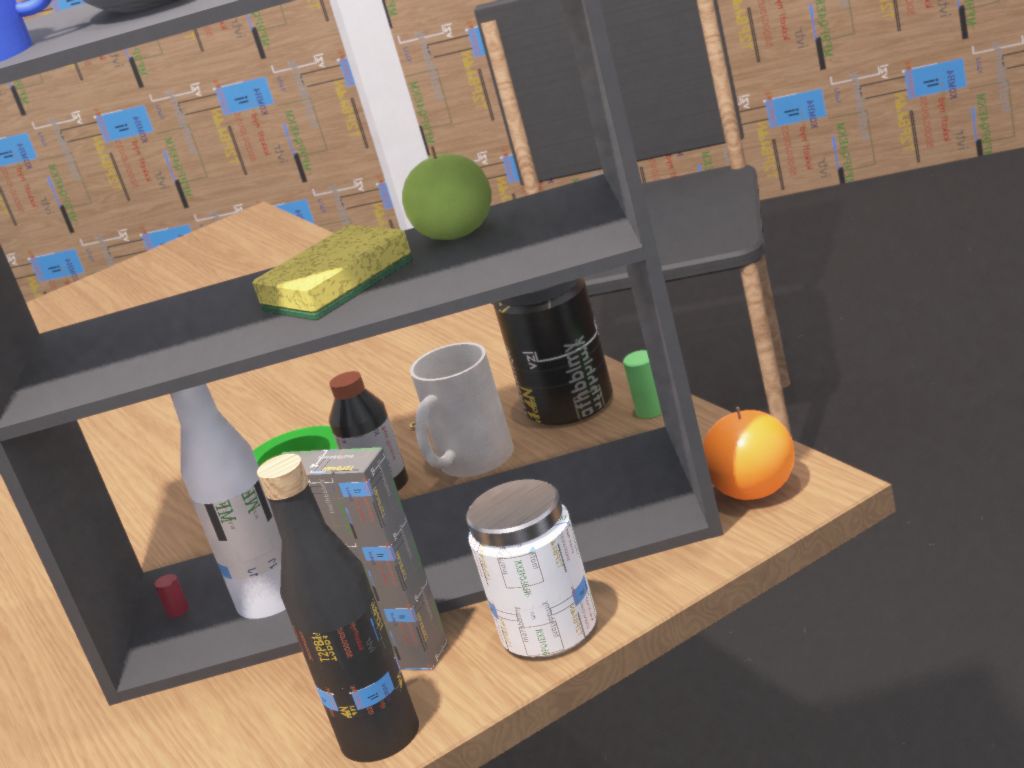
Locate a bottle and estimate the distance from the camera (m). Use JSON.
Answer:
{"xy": [337, 622], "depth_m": 1.033}

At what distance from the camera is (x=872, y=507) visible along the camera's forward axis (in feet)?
4.03

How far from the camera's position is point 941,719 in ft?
6.72

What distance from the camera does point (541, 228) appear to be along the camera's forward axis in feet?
3.95

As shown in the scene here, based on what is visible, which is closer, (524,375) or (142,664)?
(142,664)

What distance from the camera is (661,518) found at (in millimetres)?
1251

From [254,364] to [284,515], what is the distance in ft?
0.51

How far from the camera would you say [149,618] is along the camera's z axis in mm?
1320

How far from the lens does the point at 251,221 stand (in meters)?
2.29

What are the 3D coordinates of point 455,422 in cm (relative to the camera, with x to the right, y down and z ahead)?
(-5.2, 3.5, 139.4)

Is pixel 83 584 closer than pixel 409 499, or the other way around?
pixel 83 584

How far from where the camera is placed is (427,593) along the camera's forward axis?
1.16m

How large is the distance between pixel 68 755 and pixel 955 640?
4.593 feet

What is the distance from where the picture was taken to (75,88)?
154.74 inches

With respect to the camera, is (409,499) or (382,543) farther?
(409,499)

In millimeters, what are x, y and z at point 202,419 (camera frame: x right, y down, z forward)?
(-245, 28, 1208)

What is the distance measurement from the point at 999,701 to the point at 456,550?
107.5 centimetres

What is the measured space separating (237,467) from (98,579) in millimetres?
161
